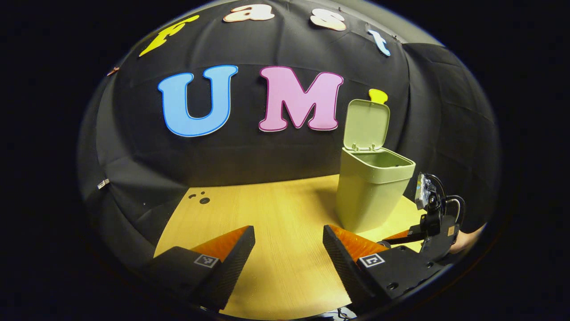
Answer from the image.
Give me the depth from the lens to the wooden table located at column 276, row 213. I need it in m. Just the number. 0.52
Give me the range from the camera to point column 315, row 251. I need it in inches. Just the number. 13
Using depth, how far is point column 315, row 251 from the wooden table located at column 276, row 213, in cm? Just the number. 23
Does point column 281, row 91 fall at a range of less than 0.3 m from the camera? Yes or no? No.
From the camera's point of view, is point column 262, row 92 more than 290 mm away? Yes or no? Yes.
